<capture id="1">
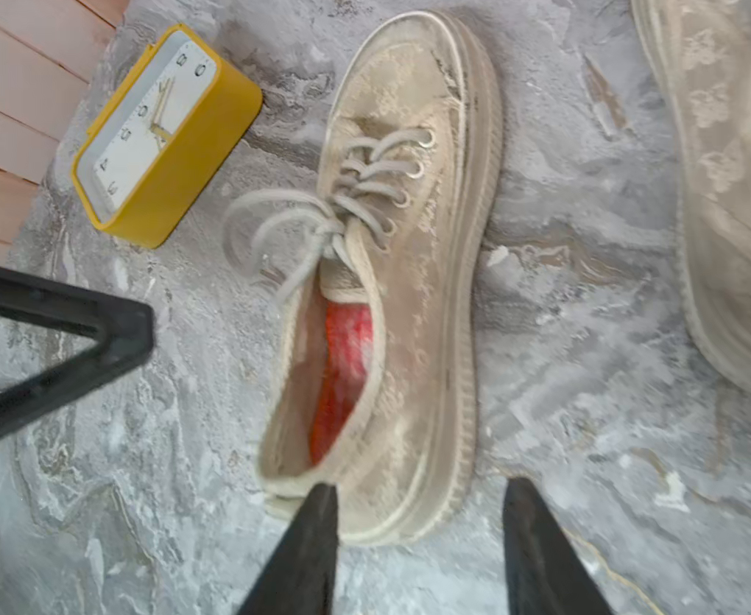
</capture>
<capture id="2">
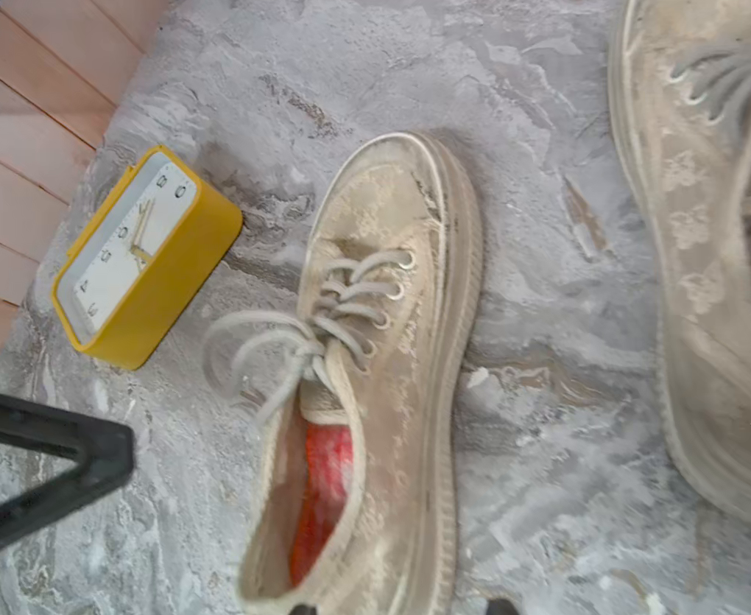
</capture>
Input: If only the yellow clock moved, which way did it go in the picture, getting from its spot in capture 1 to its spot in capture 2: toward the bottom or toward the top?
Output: toward the bottom
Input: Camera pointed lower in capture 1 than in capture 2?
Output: yes
